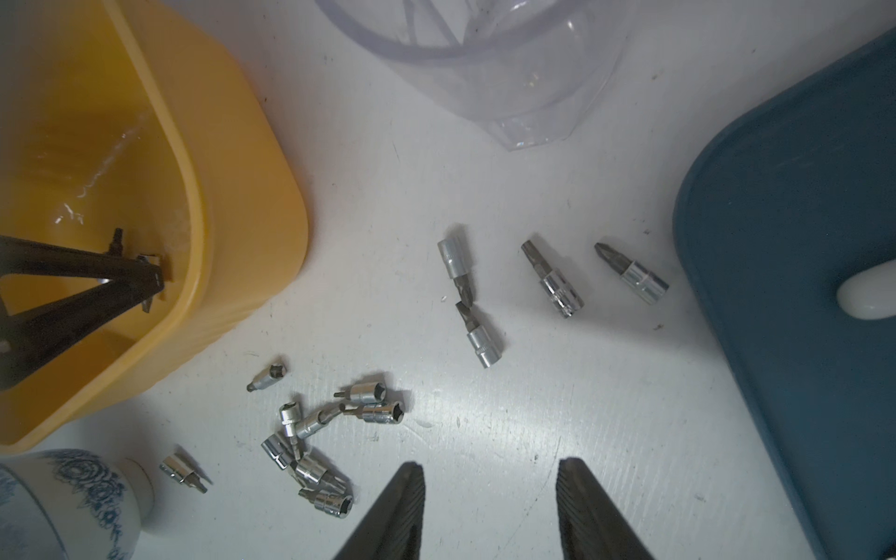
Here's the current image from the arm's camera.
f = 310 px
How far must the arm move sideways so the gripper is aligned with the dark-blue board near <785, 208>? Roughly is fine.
right: 12 cm

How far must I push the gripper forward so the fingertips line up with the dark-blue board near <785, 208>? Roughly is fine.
6 cm

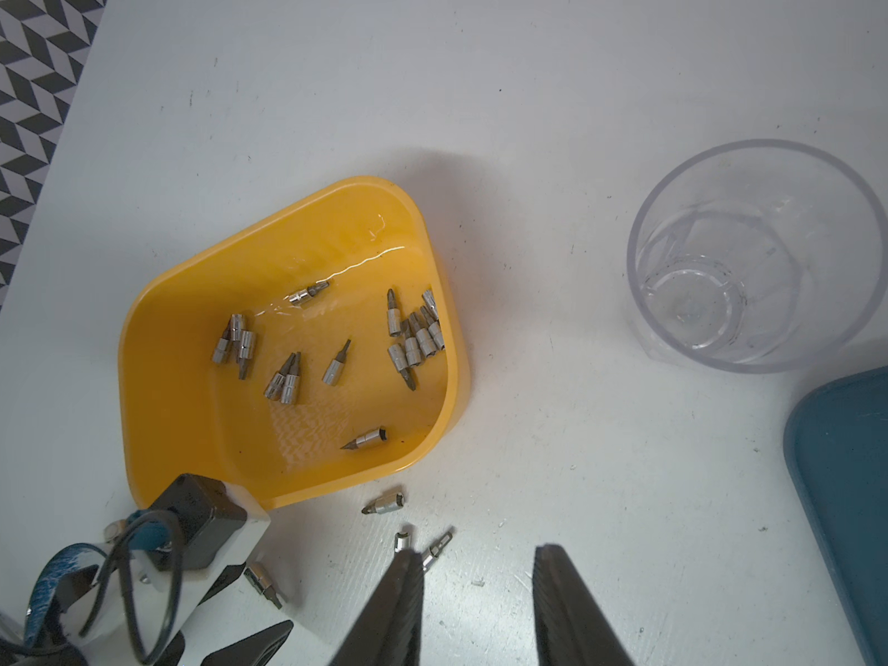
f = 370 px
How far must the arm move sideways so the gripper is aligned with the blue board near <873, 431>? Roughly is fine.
right: 21 cm

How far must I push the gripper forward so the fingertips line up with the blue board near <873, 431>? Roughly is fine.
9 cm

